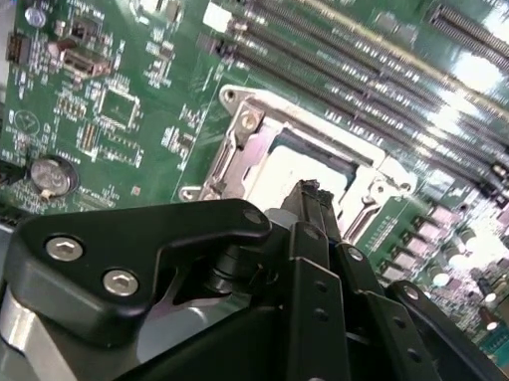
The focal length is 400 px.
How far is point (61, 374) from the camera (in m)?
0.069
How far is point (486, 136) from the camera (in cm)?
17.6
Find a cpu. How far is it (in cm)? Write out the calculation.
Pixel: (304, 164)
Opposite edges: (243, 183), (326, 166)
Span in the image = √((326 − 243)² + (183 − 166)²) = 85 px
Actual span ≈ 4.0 cm
Depth = focal length × actual span ÷ span in the image = 400 × 4.0 ÷ 85 = 18.8 cm
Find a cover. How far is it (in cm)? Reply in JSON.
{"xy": [251, 120], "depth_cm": 17.8}
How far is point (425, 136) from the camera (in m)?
0.178
